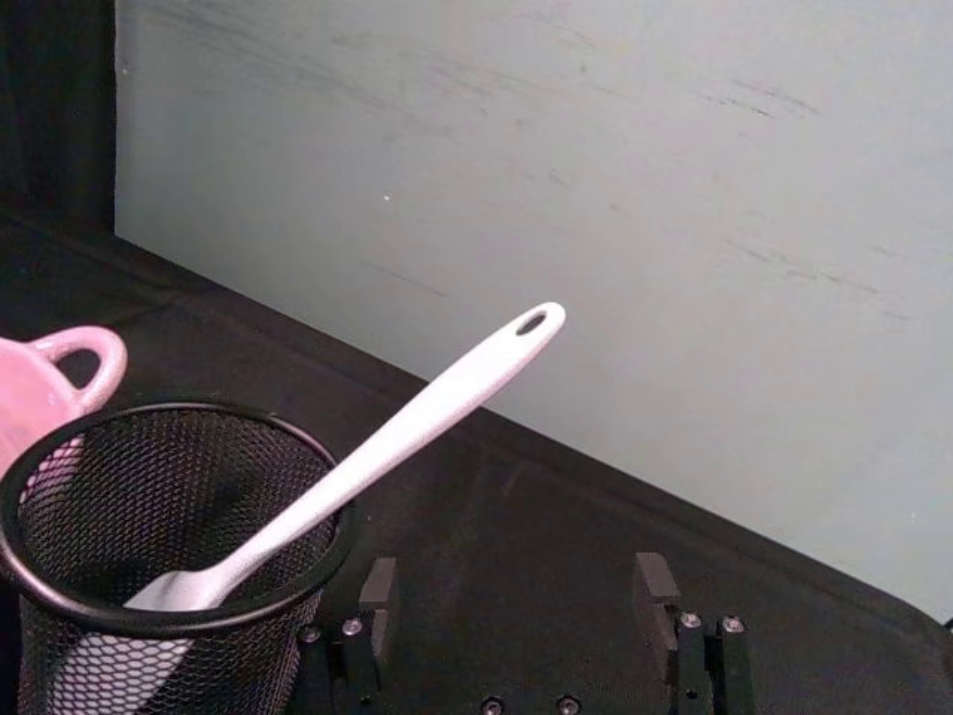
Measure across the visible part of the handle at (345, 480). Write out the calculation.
Physical size ~ 13.2 cm
Edges: (220, 581), (561, 308)
Size in the image = sqrt((561 - 220)**2 + (581 - 308)**2) = 437 px
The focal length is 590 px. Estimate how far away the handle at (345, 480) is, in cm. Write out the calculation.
Distance = focal length * physical size / size in the image = 590 * 13.2 / 437 = 17.8 cm
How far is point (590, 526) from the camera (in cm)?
36.5
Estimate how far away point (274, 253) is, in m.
0.82
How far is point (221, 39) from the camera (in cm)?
73.1
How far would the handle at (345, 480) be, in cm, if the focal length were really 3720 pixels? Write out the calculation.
Distance = focal length * physical size / size in the image = 3720 * 13.2 / 437 = 112.4 cm
